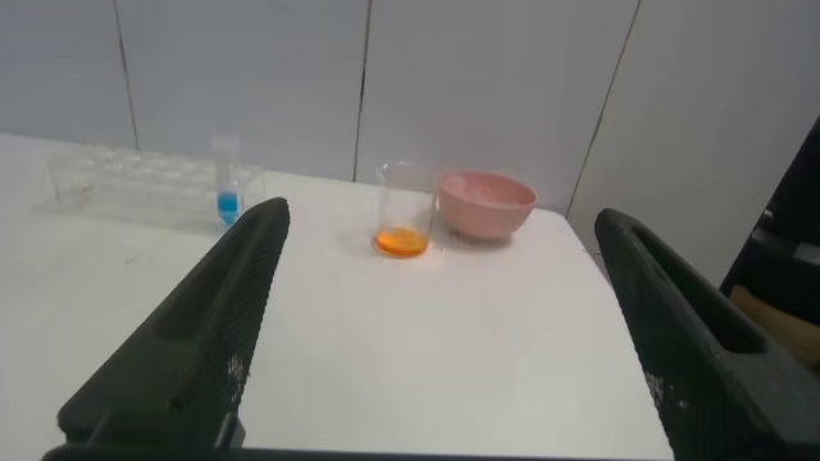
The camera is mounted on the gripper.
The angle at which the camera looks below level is 26 deg.
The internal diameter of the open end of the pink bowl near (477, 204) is 14.0 centimeters.
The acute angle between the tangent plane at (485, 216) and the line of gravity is 17 deg.
